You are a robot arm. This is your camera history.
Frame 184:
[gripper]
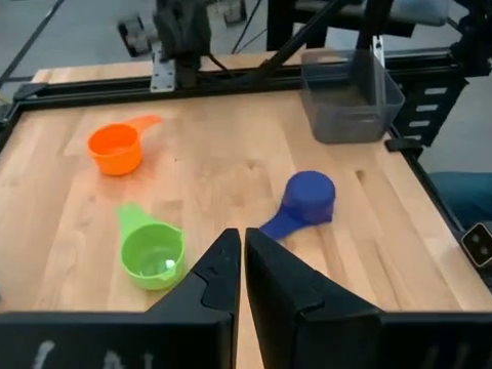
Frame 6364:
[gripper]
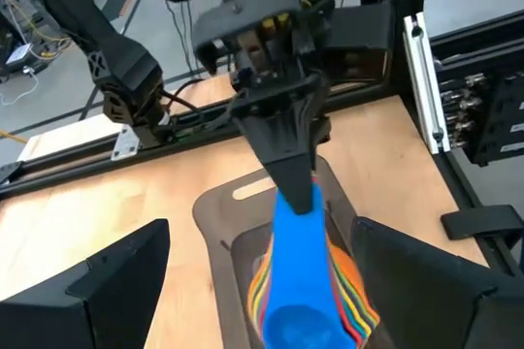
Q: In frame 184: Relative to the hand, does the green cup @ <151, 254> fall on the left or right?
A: left
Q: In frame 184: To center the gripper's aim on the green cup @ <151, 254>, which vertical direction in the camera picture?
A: down
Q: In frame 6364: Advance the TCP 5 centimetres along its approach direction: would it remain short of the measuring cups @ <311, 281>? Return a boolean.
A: true
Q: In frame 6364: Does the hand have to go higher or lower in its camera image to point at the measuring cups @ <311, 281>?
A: down
